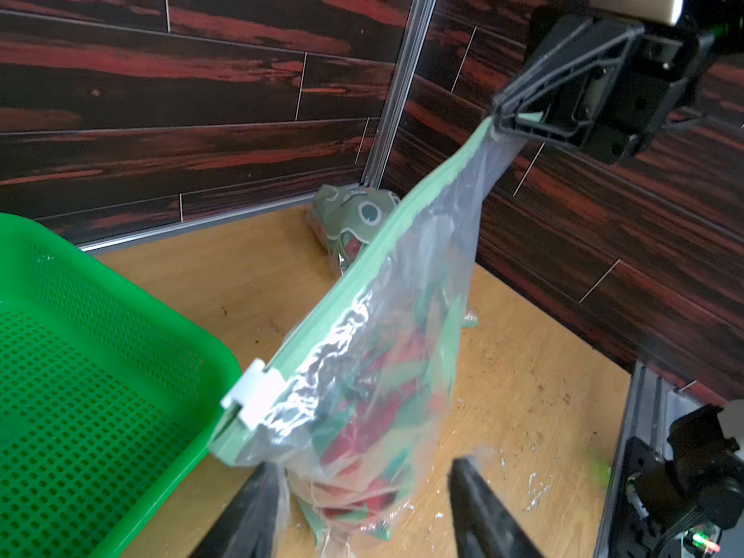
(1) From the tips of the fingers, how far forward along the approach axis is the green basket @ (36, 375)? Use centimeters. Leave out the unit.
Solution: 19.8
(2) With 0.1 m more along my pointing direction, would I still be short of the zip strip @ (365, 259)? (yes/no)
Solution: No
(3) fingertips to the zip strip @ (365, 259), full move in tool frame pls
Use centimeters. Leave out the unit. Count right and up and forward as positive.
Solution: (0.3, 4.0, 5.9)
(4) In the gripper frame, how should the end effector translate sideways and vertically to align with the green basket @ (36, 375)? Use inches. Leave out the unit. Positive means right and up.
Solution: (-13.1, -5.3)
